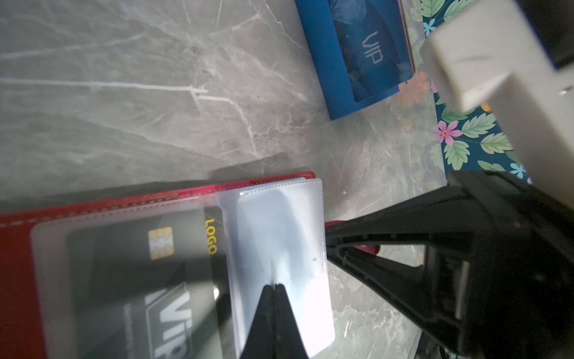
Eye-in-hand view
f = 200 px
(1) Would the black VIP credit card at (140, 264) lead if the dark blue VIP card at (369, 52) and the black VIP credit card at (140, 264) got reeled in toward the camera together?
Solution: Yes.
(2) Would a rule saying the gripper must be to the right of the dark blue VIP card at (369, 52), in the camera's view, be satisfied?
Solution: No.
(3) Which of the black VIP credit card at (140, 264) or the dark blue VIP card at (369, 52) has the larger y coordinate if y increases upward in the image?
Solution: The dark blue VIP card.
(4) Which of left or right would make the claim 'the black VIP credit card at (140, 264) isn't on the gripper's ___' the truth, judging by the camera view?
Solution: Right.
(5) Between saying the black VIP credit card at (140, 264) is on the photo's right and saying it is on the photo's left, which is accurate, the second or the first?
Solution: The second.
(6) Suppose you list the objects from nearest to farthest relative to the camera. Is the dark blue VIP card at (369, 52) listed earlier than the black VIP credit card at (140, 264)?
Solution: No.
